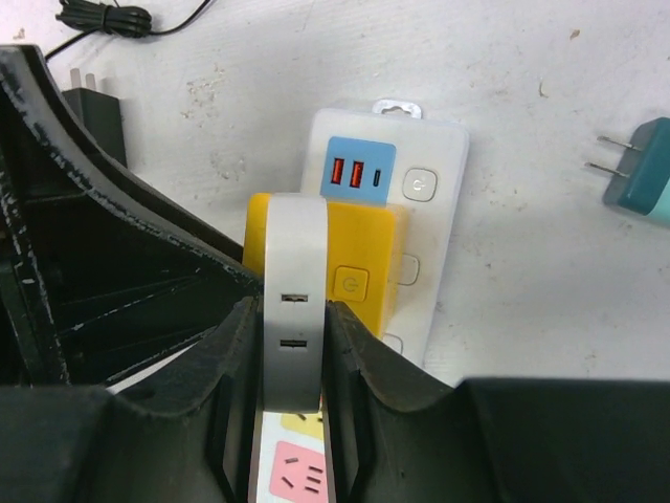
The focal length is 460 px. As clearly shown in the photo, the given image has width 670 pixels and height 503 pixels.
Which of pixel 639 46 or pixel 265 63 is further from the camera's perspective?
pixel 265 63

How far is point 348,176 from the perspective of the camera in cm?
22.8

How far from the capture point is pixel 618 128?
22.7cm

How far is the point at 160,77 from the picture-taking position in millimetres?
279

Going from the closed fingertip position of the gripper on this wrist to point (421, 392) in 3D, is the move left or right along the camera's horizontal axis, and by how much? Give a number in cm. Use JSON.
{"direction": "right", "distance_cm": 2.8}

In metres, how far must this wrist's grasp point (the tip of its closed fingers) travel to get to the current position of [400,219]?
0.064

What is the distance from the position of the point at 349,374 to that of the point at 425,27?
0.215 meters

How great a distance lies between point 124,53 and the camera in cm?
28.3

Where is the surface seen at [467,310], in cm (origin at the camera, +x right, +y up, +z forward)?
(7.1, -3.2, 25.2)

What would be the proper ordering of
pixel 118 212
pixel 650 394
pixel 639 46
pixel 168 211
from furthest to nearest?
1. pixel 639 46
2. pixel 168 211
3. pixel 118 212
4. pixel 650 394

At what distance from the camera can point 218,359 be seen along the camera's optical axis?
90 mm

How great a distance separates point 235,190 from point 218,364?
201 mm

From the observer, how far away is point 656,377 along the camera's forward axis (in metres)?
0.235

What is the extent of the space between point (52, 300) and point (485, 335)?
20.8 centimetres

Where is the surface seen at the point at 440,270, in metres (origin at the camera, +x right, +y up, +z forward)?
(0.051, -0.010, 0.228)

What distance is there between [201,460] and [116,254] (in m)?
0.097

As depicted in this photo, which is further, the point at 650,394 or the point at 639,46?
the point at 639,46

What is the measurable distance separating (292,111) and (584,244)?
6.71 inches

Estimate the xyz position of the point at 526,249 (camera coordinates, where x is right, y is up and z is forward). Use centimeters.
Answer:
(9.8, 0.1, 24.2)

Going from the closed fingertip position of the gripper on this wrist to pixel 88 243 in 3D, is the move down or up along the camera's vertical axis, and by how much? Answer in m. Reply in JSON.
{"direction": "up", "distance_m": 0.020}

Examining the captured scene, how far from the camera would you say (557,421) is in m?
0.033

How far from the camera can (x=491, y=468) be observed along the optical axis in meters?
0.032

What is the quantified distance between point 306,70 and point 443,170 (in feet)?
0.332

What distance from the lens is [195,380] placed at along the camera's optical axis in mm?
79

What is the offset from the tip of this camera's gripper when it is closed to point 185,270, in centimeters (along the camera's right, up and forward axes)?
(-3.6, 1.1, 0.2)

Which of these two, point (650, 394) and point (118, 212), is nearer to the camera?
point (650, 394)

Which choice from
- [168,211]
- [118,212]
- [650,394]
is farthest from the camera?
[168,211]
